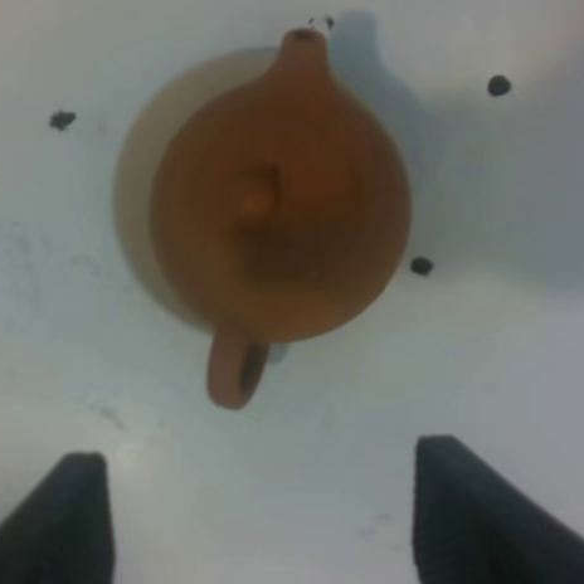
Is the gap between the fingertips and the coaster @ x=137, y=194 smaller than 150 millimetres?
Answer: no
Lining up with the teapot — what's the left/right and up/down move for the gripper? Answer in a sentence.
Answer: The alignment correction needed for the teapot in the gripper's own frame is 17 millimetres right and 6 millimetres up.
